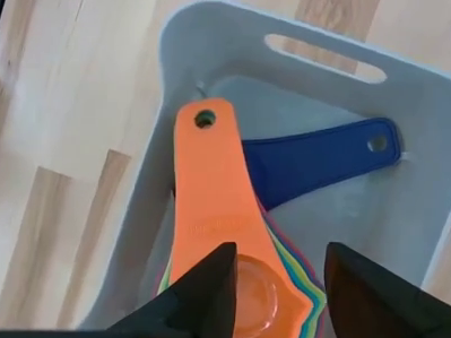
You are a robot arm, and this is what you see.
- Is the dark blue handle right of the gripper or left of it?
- Right
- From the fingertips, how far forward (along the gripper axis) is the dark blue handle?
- 125 mm
